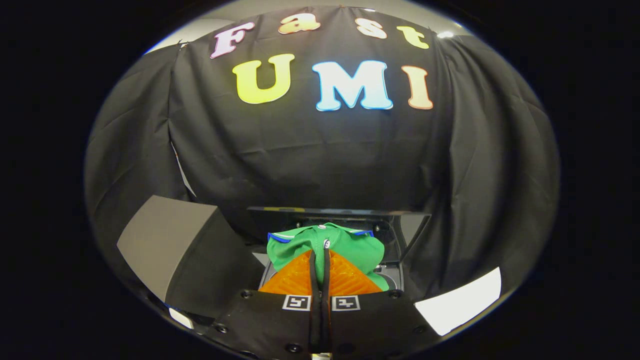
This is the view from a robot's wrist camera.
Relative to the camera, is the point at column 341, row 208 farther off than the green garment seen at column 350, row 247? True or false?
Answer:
True
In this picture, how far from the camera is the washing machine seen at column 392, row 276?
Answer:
34.3 cm from the camera.
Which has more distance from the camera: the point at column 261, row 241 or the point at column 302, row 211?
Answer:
The point at column 261, row 241, by depth.
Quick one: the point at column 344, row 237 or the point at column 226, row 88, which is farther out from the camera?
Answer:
The point at column 226, row 88, it's more distant.
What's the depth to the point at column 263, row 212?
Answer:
That's 30.0 cm.
